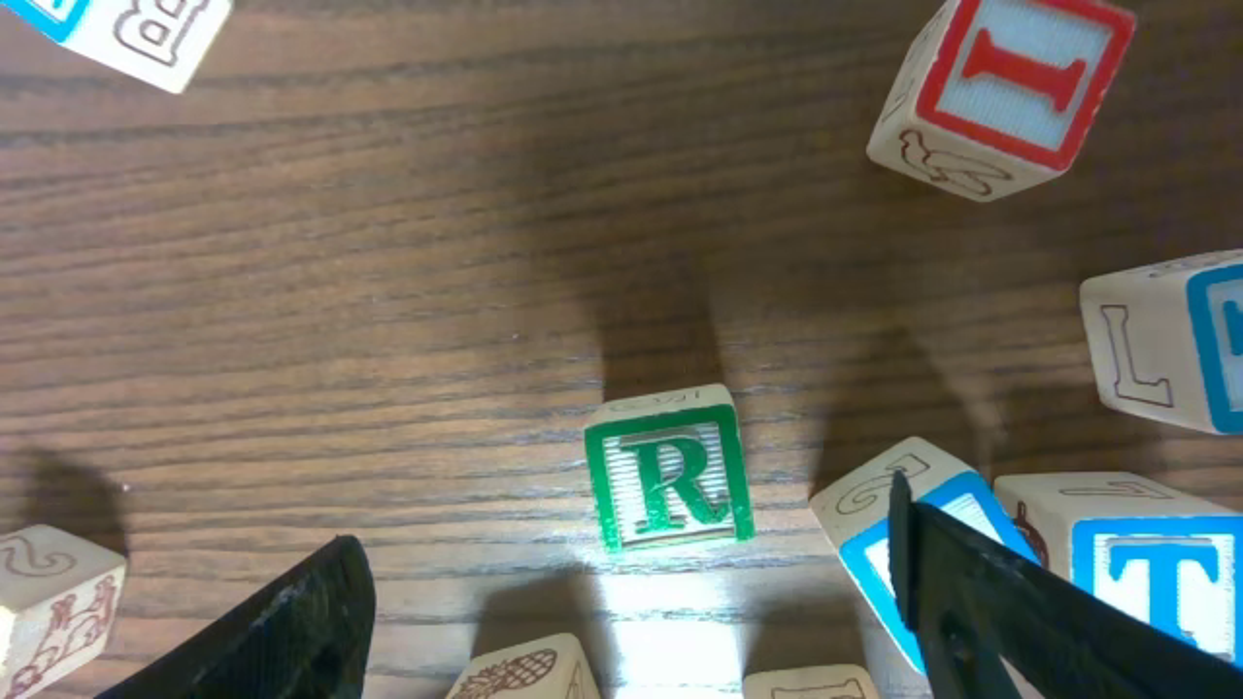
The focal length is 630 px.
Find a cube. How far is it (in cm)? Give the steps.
Location: (667, 465)
Opposite edges: (593, 483), (743, 460)
Apparent span = √((743 - 593)² + (483 - 460)²) = 152 px
Physical span ≈ 2.9 cm
Distance = focal length · physical span / apparent span = 630 · 2.9 / 152 = 12.0 cm
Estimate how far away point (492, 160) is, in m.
0.153
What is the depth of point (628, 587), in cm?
15.6
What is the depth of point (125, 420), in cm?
16.7
